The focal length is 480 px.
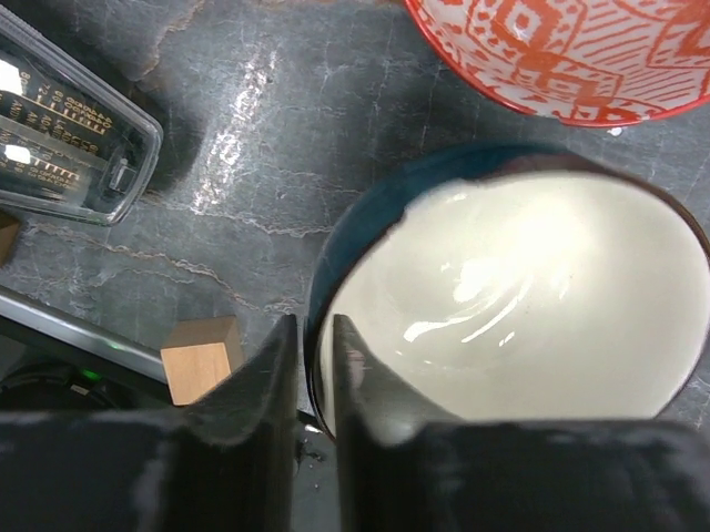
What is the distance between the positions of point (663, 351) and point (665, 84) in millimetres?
71

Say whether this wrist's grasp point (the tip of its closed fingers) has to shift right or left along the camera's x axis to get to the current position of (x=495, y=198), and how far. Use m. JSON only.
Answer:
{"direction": "right", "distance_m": 0.050}

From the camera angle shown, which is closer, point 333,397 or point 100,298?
point 333,397

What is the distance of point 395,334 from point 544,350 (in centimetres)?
4.4

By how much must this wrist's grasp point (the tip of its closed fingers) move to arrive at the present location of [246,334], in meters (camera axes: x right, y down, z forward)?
(-0.033, 0.009, 0.049)

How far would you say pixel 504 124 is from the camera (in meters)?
0.18

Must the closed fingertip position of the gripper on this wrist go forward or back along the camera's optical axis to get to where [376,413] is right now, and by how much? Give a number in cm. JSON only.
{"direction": "back", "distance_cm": 7.3}

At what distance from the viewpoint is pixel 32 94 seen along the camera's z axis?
0.421 ft

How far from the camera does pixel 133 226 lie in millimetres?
183

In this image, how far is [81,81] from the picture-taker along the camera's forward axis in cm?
13.3

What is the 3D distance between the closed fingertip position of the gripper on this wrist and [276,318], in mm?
54

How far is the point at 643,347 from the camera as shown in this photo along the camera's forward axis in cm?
13.8

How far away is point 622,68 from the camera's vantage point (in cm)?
14.3

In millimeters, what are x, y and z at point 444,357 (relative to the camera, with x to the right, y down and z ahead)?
(27, 28, 148)

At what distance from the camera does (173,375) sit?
0.18 meters

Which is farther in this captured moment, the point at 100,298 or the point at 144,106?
the point at 100,298

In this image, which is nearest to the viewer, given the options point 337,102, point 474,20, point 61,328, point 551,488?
point 551,488

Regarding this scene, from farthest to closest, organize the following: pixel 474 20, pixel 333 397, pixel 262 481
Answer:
pixel 474 20, pixel 333 397, pixel 262 481

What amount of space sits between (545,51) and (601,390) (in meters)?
0.10

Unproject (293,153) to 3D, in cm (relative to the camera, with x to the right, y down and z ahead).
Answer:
(-2.3, -4.2, 17.8)

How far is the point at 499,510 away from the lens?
0.101 ft

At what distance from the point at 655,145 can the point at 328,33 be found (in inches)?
4.99

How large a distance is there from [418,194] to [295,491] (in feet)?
0.56

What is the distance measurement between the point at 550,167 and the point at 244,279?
0.398 feet

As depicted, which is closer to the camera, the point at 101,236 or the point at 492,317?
the point at 492,317

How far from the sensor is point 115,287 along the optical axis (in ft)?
0.63

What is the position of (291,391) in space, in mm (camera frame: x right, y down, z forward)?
(-16, 31, 117)
